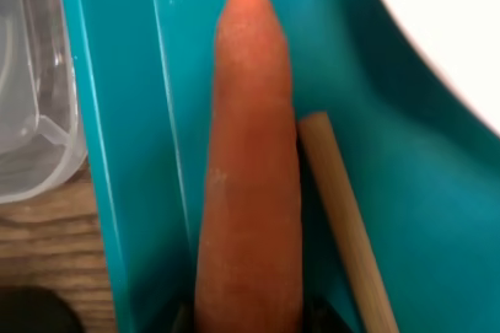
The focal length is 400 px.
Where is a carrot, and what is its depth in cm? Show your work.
Pixel: (250, 273)
Endpoints: (207, 181), (299, 181)
Span in the image = 299 − 207 = 92 px
Physical span ≈ 1.9 cm
Distance from the camera = focal length × physical span ÷ span in the image = 400 × 1.9 ÷ 92 = 8.3 cm
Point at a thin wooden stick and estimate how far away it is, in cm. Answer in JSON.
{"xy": [317, 137], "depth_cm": 9.0}
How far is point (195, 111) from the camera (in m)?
0.100
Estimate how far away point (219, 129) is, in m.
0.083
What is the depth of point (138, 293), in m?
0.098
